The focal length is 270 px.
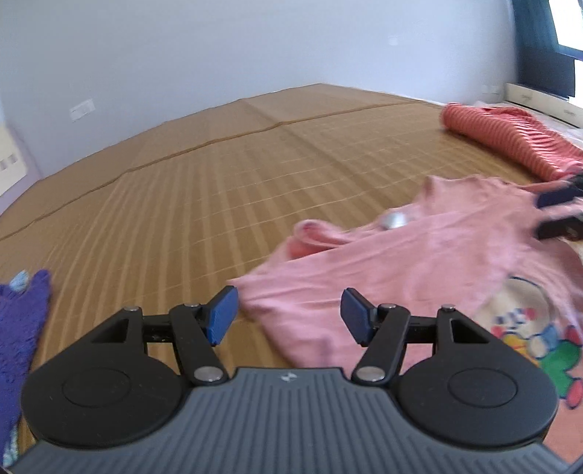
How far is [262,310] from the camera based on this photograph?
7.86 inches

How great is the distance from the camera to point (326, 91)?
112.3 centimetres

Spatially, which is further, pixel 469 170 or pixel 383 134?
pixel 383 134

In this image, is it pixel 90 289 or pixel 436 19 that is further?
pixel 436 19

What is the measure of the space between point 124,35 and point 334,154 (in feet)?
4.92

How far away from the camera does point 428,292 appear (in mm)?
192

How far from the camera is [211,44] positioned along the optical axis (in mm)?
1225

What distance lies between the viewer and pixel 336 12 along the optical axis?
1.33 m

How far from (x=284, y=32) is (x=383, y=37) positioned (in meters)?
0.77

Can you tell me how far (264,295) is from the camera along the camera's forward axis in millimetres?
207

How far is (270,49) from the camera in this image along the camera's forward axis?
53.33 inches

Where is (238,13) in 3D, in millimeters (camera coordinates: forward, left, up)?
(1169, 307, 1290)

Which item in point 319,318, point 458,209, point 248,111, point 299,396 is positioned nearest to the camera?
point 299,396

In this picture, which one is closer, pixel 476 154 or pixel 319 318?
pixel 319 318

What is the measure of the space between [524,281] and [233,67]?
1.64 metres

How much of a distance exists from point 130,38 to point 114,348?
5.589 feet

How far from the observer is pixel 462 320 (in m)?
0.08

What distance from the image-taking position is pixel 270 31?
1292 mm

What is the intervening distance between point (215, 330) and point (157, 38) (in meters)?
1.67

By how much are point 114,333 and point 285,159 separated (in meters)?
0.43

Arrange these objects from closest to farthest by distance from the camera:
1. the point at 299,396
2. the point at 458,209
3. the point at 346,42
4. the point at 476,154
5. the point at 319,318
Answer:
the point at 299,396 → the point at 319,318 → the point at 458,209 → the point at 476,154 → the point at 346,42

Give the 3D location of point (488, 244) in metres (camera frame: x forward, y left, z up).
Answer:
(0.216, -0.191, -0.008)

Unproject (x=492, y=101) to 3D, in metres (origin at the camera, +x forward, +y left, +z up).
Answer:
(2.152, -2.248, 1.496)
